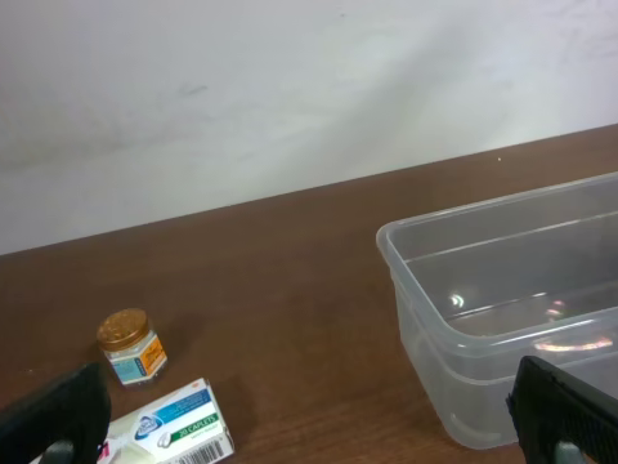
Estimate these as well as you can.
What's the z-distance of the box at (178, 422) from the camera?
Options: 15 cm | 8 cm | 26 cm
26 cm
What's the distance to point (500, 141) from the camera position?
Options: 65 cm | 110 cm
65 cm
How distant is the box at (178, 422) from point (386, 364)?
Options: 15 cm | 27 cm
15 cm
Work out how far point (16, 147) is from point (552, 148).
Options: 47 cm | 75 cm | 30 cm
75 cm
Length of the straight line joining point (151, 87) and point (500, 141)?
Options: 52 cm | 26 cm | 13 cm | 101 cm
52 cm
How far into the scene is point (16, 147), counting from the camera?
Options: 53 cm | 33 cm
53 cm
